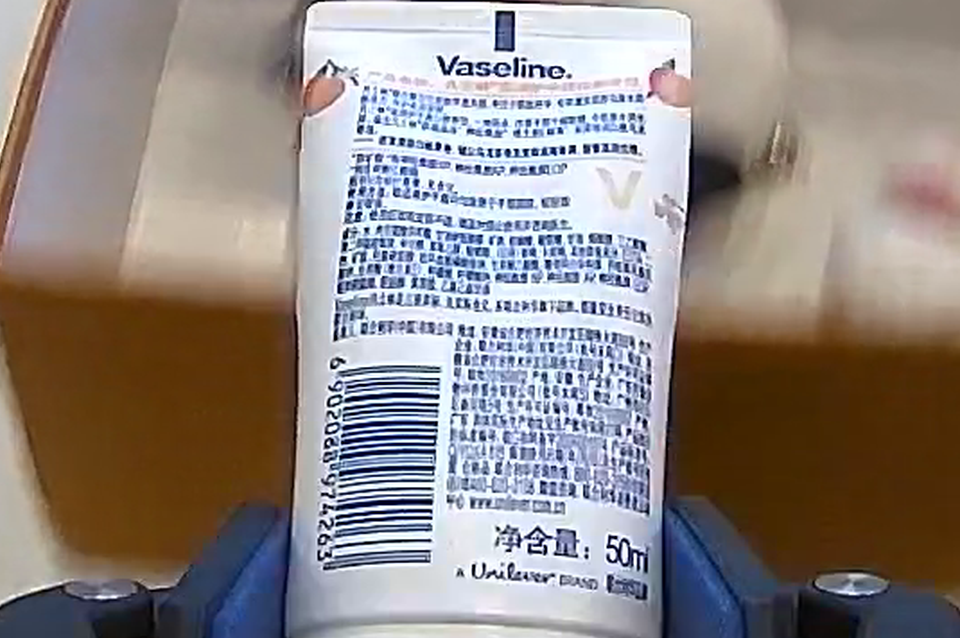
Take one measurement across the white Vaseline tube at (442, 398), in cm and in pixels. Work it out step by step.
True span ≈ 3.7 cm
Edges: (300, 393), (665, 407)
Span in pixels = √((665 - 300)² + (407 - 393)²) = 365 px
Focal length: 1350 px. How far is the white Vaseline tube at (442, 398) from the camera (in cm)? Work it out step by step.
Distance from the camera = focal length · true span / span in pixels = 1350 · 3.7 / 365 = 13.7 cm
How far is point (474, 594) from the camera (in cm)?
12.6
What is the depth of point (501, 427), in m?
0.130
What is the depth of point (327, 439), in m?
0.131
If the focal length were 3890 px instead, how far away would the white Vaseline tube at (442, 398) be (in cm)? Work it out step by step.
Distance from the camera = focal length · true span / span in pixels = 3890 · 3.7 / 365 = 39.4 cm
